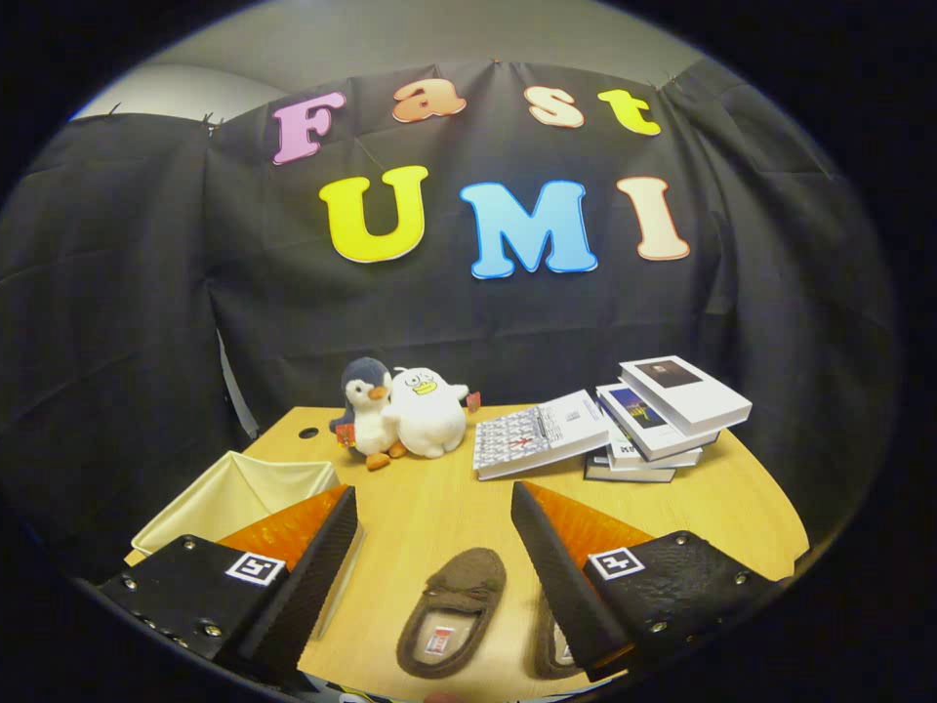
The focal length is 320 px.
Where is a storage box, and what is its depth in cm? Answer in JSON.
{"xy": [244, 489], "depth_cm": 38.1}
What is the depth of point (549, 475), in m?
0.499
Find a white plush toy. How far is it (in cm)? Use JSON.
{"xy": [427, 411], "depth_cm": 58.5}
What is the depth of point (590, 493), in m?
0.435
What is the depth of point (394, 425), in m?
0.599
